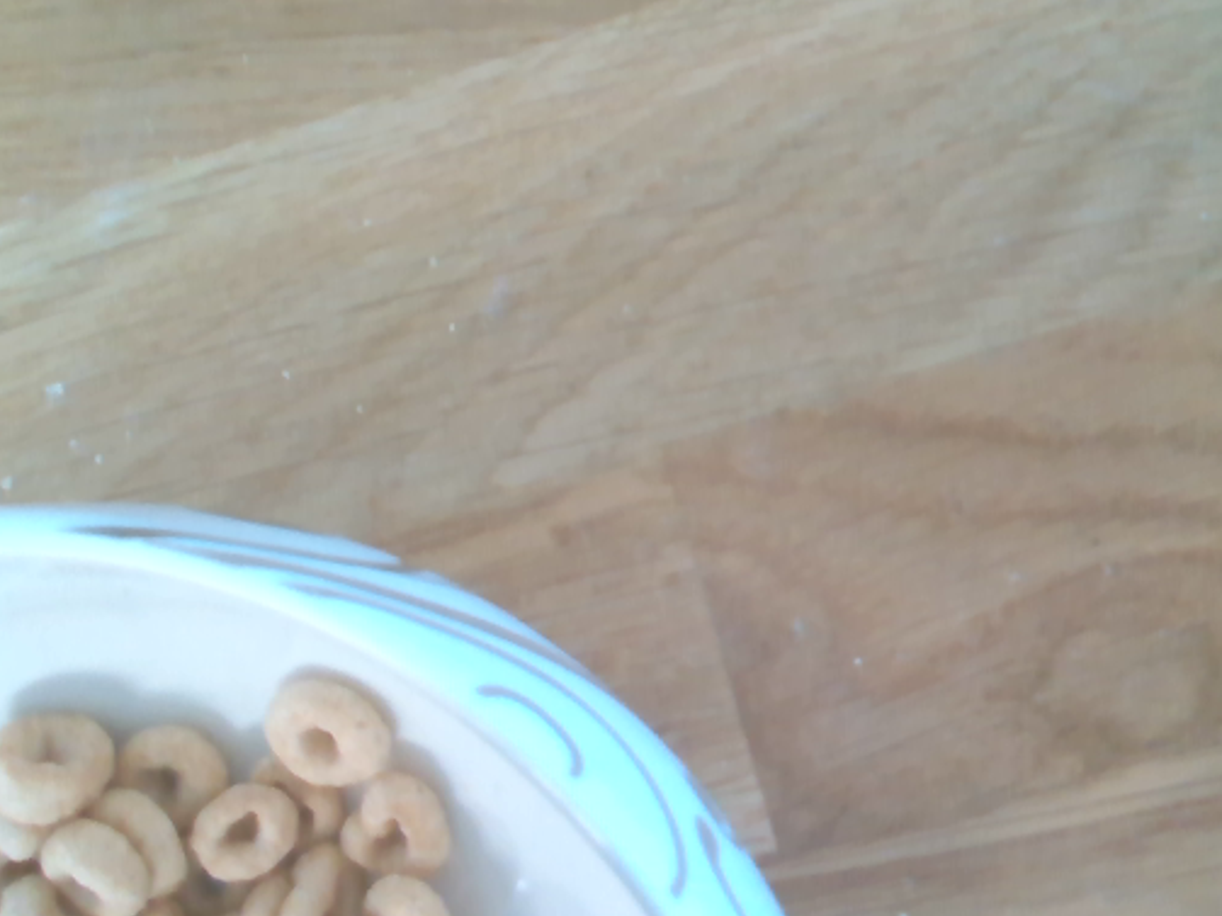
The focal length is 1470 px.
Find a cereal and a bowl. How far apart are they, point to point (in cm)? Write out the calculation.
Cereal: at (326, 732), depth ~ 16.6 cm
Bowl: at (120, 615), depth ~ 16.5 cm
Offset in the image plane ~ 2.6 cm
Depth offset = 16.6 - 16.5 = 0.1 cm
Distance = sqrt(offset in the image plane**2 + depth offset**2) = sqrt(2.6**2 + 0.1**2) = 2.6 cm
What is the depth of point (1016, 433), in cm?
17.1
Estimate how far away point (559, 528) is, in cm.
17.8
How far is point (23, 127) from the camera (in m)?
0.189
